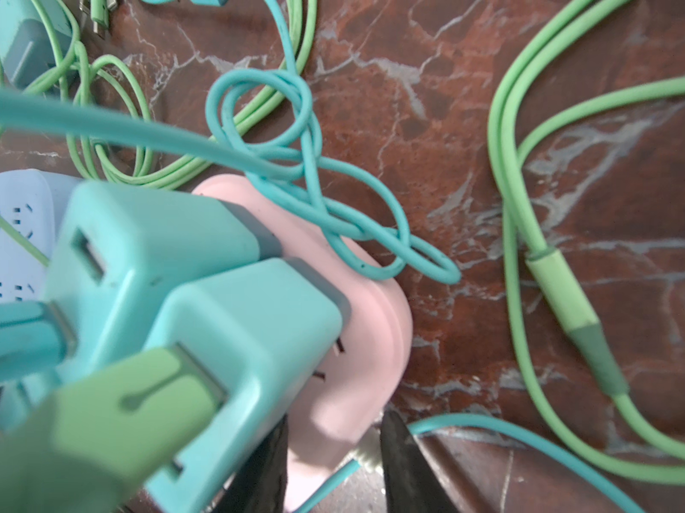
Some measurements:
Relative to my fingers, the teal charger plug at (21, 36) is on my left.
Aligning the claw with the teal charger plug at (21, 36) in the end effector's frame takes 7.0 in to the left and 4.7 in up.
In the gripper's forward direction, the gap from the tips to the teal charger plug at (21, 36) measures 5.8 in.
